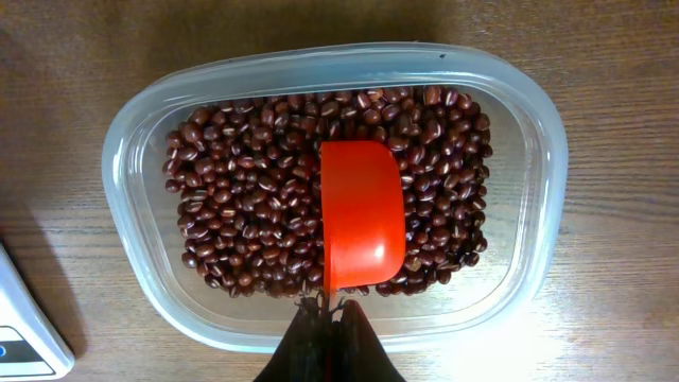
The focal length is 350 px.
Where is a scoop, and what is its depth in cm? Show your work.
Pixel: (362, 195)
Endpoints: (360, 141), (365, 283)
Size in pixels = √((365 − 360)² + (283 − 141)²) = 142 px
Physical size ≈ 5.2 cm
Depth = focal length × physical size / size in pixels = 350 × 5.2 / 142 = 12.8 cm
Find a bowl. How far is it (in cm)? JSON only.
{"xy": [389, 58], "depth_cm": 10.2}
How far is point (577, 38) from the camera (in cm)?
16.3
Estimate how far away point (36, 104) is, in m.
0.191
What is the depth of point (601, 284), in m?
0.214
